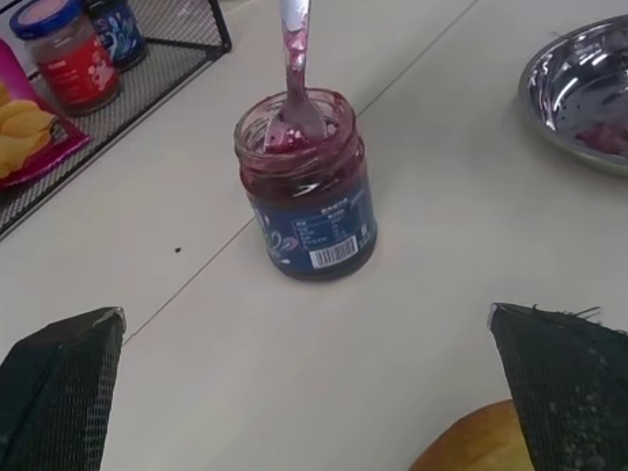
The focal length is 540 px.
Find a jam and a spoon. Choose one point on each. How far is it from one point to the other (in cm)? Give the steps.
Jam: at (309, 192), depth ≈ 22.7 cm
Spoon: at (297, 128), depth ≈ 22.8 cm
Offset in the image plane ≈ 2.8 cm
Depth offset = 22.8 - 22.7 = 0.1 cm
Distance = sqrt(offset in the image plane^2 + depth offset^2) = sqrt(2.8^2 + 0.1^2) = 2.8 cm
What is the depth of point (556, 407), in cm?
8.0
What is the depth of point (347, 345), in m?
0.25
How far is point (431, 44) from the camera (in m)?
0.39
